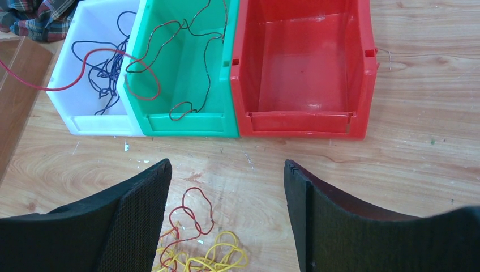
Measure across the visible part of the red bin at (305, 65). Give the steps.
Real size ≈ 12.0 cm
Edges: (231, 69), (377, 69)
Size in the image = 377 - 231 = 146 px
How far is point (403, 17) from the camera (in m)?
0.274
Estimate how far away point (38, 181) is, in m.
0.365
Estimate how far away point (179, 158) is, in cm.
30.4
